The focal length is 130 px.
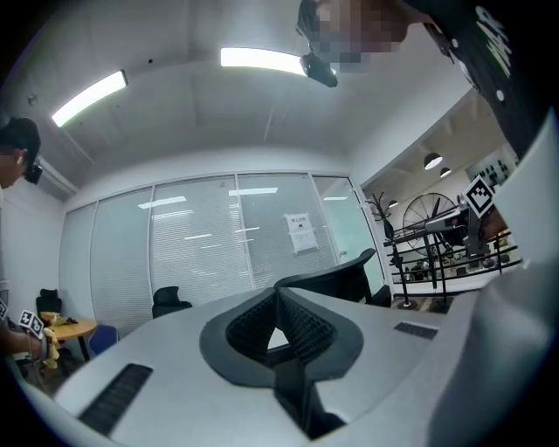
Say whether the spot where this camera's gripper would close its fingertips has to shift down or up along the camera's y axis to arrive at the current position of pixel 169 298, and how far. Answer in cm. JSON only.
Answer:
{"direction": "down", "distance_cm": 56.4}

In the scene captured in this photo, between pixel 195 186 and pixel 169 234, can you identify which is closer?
pixel 169 234

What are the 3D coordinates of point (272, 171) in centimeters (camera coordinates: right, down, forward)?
(-8.8, -67.5, 167.6)

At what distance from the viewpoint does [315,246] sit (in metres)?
1.54

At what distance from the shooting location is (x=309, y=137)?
220.9cm

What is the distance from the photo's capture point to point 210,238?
48.20 inches

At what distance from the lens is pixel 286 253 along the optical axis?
55.59 inches

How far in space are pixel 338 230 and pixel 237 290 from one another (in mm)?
1566

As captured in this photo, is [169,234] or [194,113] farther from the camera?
[194,113]

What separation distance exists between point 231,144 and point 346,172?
6.584ft

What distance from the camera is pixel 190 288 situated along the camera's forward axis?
3.332 ft

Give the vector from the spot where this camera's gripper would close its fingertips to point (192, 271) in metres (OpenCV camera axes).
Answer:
(-0.825, 0.413, 0.965)

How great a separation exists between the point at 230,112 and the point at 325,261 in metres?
2.59

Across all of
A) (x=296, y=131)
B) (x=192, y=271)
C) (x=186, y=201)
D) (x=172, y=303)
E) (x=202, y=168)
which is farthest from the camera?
(x=296, y=131)

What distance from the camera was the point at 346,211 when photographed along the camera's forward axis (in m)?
1.99

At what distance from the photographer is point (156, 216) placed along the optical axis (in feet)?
3.63

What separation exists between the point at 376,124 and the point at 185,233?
10.544 feet

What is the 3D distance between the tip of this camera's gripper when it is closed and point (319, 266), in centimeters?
151.9

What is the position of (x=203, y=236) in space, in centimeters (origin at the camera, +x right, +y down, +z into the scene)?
(-75.2, 14.1, 121.4)

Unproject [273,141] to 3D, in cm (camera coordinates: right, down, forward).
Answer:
(-7.8, -129.4, 191.5)

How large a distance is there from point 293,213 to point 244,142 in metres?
1.29

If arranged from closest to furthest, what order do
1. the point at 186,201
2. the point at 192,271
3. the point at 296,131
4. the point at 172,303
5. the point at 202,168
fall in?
the point at 172,303, the point at 192,271, the point at 186,201, the point at 202,168, the point at 296,131

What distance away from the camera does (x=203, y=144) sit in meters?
1.55

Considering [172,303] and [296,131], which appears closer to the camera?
[172,303]

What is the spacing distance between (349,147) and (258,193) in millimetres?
2149

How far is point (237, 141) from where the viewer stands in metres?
1.72

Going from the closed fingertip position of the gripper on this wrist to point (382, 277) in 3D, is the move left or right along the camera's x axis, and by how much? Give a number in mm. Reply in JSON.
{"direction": "right", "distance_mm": 1648}
